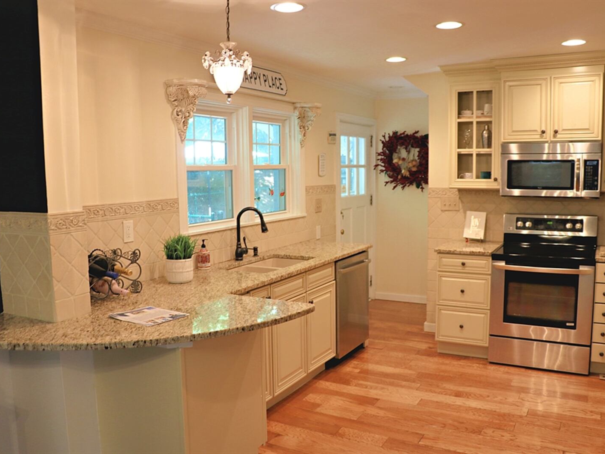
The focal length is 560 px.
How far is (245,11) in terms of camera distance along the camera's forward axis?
2.95 metres

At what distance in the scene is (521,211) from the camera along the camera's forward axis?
4.80 meters

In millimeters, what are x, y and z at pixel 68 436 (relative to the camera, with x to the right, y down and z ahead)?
(-978, 877, 2372)

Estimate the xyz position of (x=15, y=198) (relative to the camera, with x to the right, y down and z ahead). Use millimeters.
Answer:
(-1254, -124, 2477)

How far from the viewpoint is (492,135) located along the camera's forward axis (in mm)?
4666

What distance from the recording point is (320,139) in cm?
513

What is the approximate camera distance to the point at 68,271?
2.45 metres

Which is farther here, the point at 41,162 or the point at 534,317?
the point at 534,317

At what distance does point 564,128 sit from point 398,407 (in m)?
2.48

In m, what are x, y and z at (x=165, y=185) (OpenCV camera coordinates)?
(-0.84, -0.25, 3.45)

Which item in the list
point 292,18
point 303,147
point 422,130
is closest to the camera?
point 292,18

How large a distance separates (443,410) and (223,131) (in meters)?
2.42

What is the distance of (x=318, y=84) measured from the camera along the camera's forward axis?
5.03 meters

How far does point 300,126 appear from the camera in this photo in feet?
15.6

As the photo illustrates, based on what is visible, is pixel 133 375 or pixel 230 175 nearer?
pixel 133 375

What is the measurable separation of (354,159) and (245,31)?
2.80 m

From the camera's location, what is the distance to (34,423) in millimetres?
2448

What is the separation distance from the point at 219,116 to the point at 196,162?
0.40m

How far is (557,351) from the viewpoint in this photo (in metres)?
4.17

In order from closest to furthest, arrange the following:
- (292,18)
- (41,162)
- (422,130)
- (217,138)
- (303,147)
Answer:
(41,162)
(292,18)
(217,138)
(303,147)
(422,130)

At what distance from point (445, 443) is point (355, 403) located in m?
0.70

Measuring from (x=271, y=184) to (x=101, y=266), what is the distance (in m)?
2.09

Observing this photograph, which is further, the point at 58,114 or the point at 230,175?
the point at 230,175
